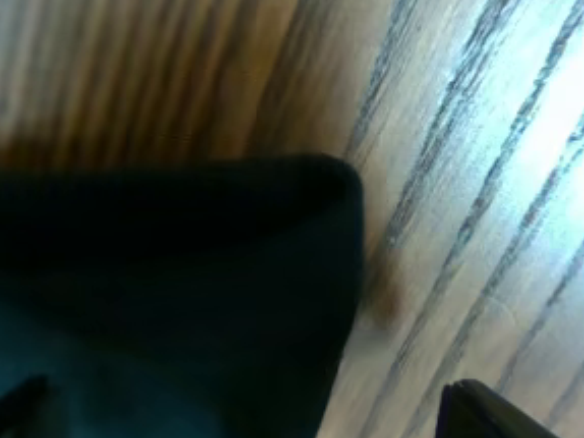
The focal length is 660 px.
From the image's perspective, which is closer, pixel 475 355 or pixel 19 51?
pixel 19 51

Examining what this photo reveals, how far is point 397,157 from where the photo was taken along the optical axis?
97mm

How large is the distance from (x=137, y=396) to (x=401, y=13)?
73 mm

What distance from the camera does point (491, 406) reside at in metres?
0.08

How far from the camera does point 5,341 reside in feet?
0.34

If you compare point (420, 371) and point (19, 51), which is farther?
point (420, 371)

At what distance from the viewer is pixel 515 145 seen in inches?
3.81

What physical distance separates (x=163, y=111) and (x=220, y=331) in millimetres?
34

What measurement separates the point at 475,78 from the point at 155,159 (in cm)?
4.7

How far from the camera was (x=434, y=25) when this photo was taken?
88mm

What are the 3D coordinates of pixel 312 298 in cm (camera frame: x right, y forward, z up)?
(0.3, 10.0, -1.2)

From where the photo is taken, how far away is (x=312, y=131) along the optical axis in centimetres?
9.4

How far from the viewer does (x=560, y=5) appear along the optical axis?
87mm

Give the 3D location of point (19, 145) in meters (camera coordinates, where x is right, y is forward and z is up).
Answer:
(-0.040, 0.093, 0.011)

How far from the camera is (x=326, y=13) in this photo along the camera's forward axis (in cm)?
8.6

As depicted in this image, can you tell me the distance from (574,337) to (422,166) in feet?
0.14

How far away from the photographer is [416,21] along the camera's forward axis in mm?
87

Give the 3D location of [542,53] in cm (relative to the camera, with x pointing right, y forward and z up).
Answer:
(3.4, 9.0, 2.2)

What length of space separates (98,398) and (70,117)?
47 mm

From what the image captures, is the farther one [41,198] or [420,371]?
[420,371]

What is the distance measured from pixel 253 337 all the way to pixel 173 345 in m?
0.01
